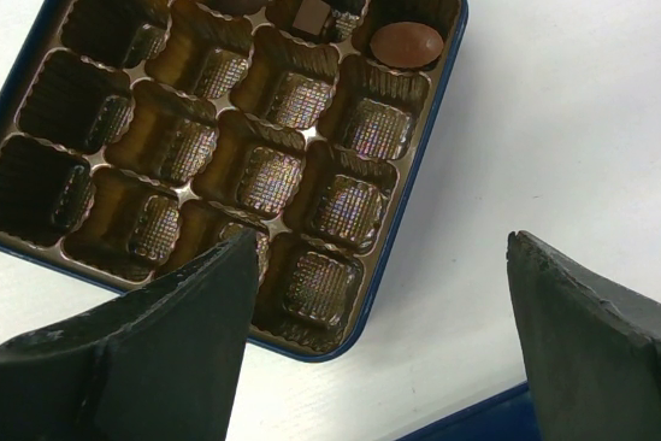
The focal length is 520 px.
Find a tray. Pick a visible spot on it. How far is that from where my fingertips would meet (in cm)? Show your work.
Where the fingertips would meet: pixel (380, 241), depth ≈ 15.0 cm
Tray: pixel (192, 125), depth ≈ 27.6 cm
Ahead = object depth − fingertip depth = 27.6 − 15.0 = 12.6 cm
Right of the fingertips ≈ -10.2 cm
Down from the fingertips ≈ -4.7 cm
Straight-line distance = √(ahead² + right² + down²) = √(12.6² + (-10.2)² + (-4.7)²) = 16.9 cm
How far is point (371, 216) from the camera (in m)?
0.268
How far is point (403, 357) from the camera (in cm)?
26.1
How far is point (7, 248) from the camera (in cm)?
20.8
